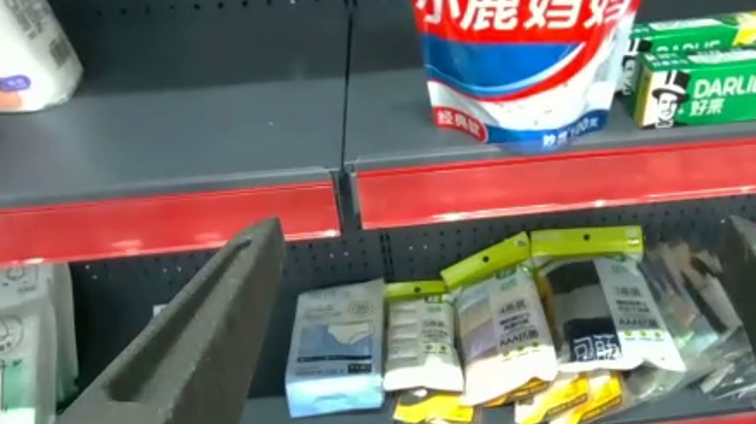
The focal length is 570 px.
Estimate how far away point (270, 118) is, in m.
0.437
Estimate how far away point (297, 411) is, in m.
0.708
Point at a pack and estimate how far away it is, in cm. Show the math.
Pixel: (523, 7)
Endpoints: (422, 49), (625, 49)
Apparent size = 625 − 422 = 203 px
True size ≈ 12.5 cm
Depth = focal length × true size ÷ apparent size = 570 × 12.5 ÷ 203 = 35.1 cm
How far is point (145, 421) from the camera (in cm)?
7.7
